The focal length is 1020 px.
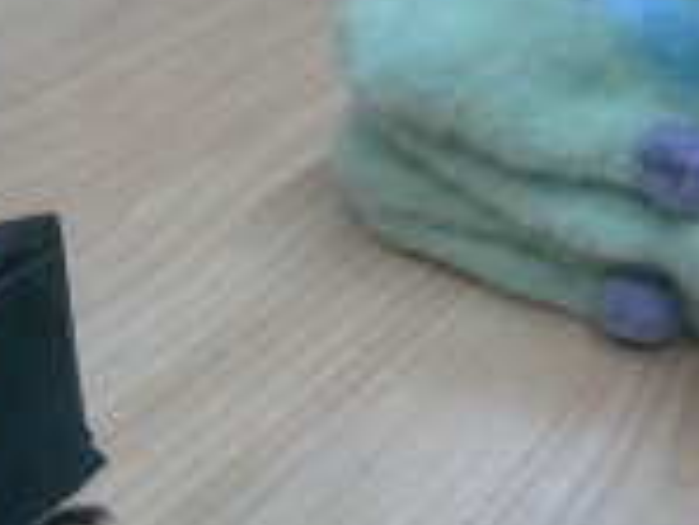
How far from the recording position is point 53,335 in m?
0.087

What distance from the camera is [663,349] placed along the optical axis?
17.5 centimetres

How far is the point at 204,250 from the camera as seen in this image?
21.4 cm

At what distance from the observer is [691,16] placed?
0.165 metres

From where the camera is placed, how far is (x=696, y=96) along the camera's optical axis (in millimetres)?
165

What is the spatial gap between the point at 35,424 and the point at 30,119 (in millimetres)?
193

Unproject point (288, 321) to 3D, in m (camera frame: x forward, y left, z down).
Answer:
(0.194, 0.011, 0.011)

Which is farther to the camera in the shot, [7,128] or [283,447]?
[7,128]

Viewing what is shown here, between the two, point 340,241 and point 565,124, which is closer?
point 565,124

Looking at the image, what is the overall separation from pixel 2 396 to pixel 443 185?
0.119m

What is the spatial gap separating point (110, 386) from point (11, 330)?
4.21 inches

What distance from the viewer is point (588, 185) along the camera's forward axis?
0.170 metres

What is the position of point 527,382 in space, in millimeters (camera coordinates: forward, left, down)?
(174, -31, 21)

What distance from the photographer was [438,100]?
172mm

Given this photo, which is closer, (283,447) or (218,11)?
(283,447)

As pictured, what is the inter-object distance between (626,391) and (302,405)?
55 mm

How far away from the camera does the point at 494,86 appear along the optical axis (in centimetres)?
16.9

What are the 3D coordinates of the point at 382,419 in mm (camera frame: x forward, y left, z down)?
(172, -6, 26)

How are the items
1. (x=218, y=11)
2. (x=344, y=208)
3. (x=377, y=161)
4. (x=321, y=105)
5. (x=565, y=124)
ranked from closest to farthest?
(x=565, y=124)
(x=377, y=161)
(x=344, y=208)
(x=321, y=105)
(x=218, y=11)

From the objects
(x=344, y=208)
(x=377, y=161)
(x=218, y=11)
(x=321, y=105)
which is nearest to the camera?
(x=377, y=161)

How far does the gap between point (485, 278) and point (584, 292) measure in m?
0.021

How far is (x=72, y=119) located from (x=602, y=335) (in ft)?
0.487

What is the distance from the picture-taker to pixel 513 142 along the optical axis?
169 mm
